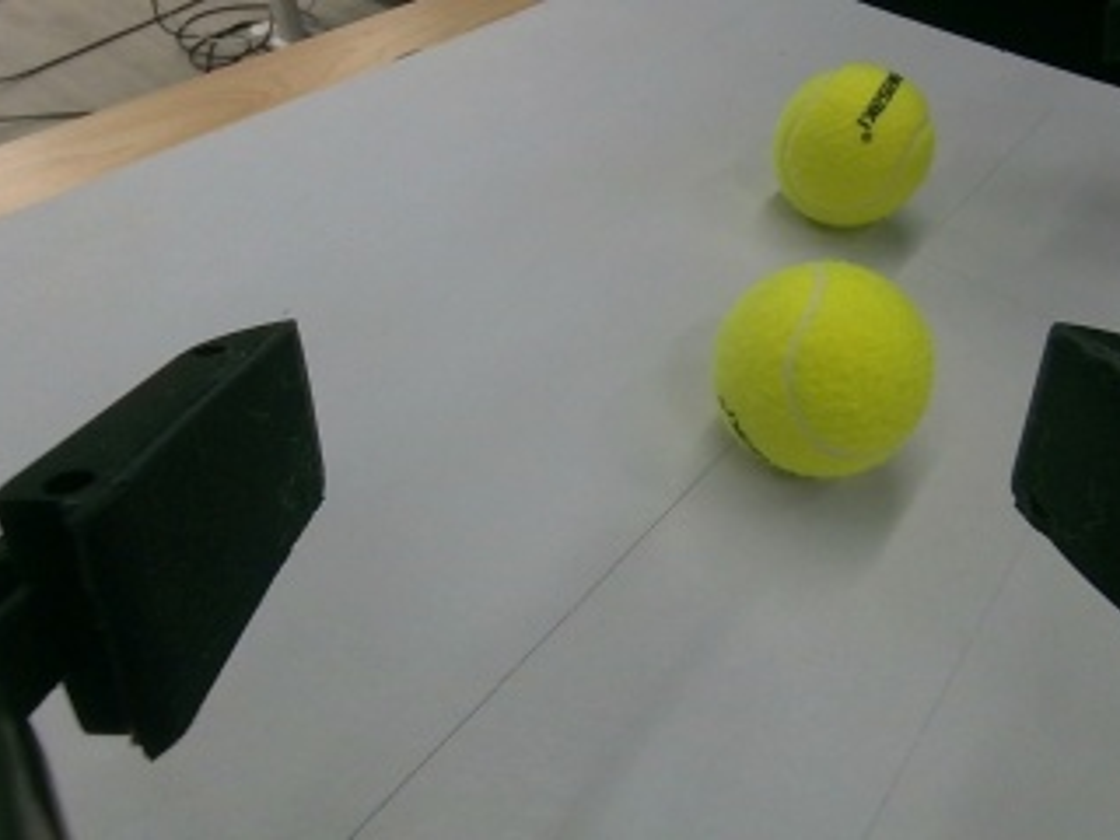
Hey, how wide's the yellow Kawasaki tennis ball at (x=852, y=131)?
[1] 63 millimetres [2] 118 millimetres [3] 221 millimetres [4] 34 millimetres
1
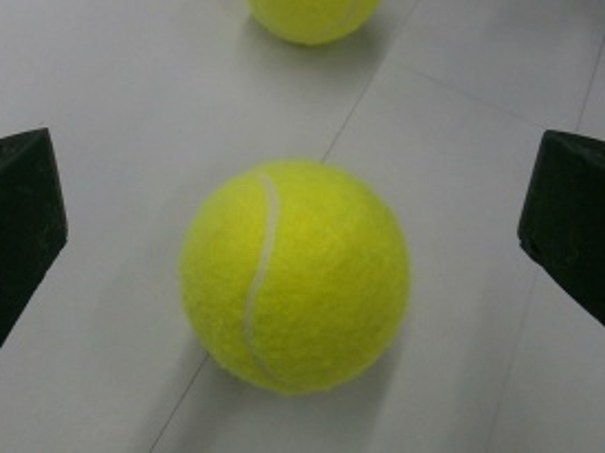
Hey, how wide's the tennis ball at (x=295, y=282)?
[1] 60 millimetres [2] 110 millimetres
1
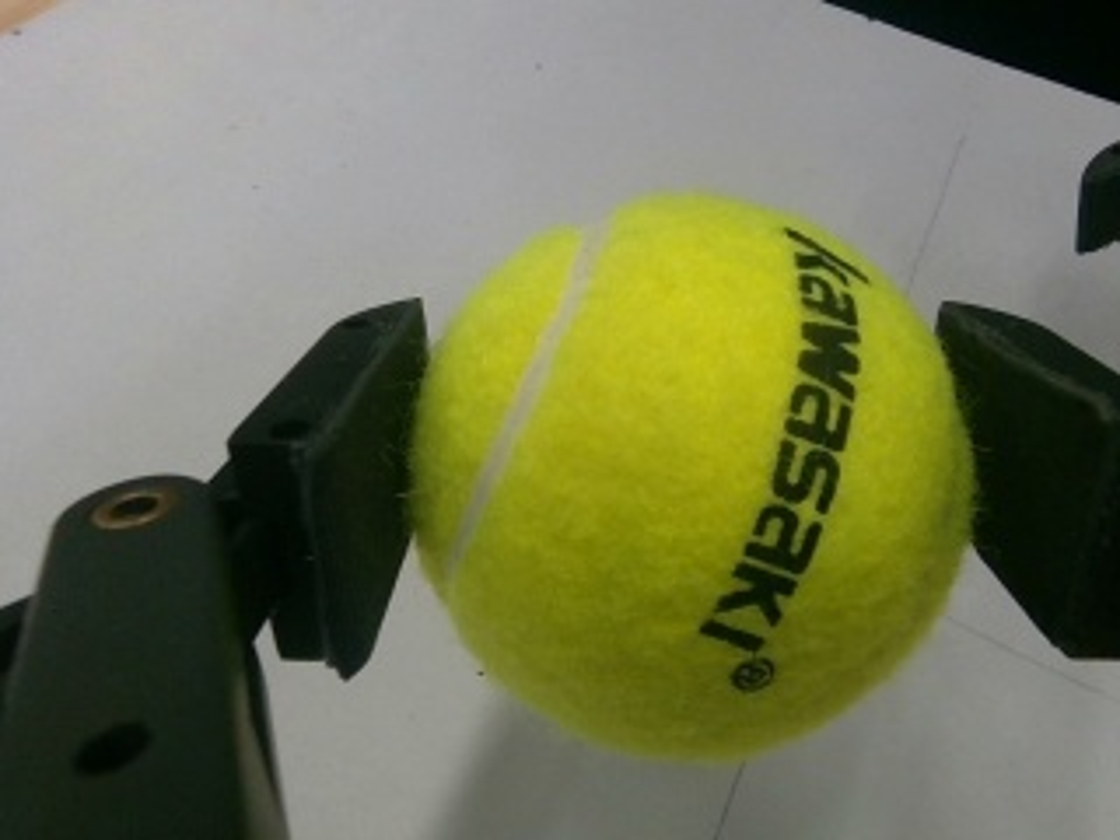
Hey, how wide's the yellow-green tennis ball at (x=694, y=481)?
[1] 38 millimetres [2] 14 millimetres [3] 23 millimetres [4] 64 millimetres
4
